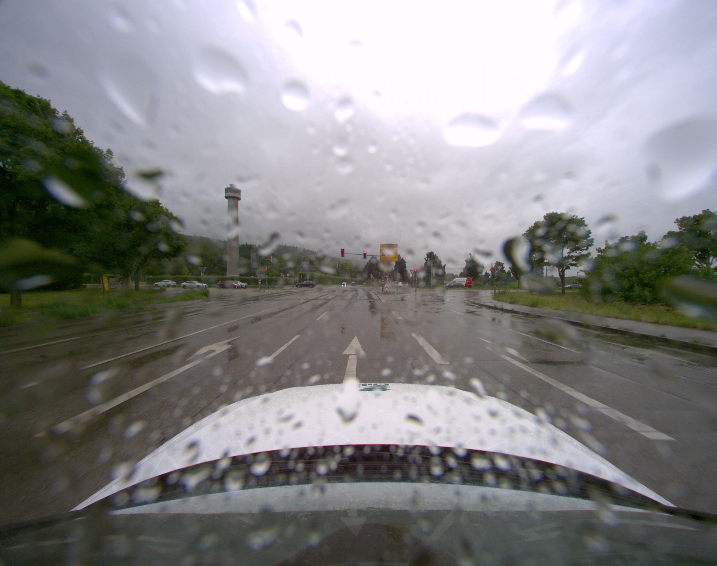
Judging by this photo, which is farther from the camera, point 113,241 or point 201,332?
point 113,241

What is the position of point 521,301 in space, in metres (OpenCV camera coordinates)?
(10.67, 1.34, 18.18)

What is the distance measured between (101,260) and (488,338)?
27.2 meters

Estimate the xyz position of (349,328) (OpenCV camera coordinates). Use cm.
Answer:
(-45, 149, 869)

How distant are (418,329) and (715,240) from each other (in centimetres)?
4162

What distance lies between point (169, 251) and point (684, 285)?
1792 inches

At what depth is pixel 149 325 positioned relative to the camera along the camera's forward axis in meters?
9.67

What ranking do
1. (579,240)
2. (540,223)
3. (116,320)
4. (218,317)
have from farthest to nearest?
(540,223) > (579,240) > (116,320) > (218,317)

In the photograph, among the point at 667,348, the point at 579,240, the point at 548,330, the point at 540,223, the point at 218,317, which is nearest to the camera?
the point at 667,348

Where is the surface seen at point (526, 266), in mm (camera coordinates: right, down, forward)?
(39022, -3451, 64209)

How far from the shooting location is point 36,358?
553 cm

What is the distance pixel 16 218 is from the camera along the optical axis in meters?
15.5

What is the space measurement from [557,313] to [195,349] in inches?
571

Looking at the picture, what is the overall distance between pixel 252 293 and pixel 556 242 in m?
38.6

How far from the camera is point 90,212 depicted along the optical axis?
45.3ft

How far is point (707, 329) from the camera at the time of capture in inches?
315

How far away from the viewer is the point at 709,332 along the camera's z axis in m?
7.76

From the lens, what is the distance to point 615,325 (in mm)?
8928

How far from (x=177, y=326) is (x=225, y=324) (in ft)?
5.15

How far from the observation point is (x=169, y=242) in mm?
29672

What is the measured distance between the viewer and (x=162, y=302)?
19.1 metres

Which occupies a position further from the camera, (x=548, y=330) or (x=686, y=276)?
(x=686, y=276)

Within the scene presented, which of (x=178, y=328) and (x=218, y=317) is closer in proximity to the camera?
(x=178, y=328)
